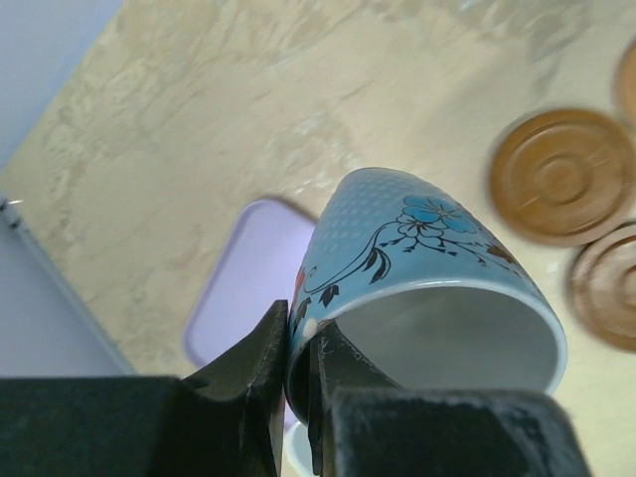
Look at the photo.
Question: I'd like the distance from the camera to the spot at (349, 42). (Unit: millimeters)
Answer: About 338 millimeters.

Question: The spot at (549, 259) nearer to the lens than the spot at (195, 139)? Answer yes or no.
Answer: Yes.

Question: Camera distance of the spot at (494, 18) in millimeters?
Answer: About 304 millimeters.

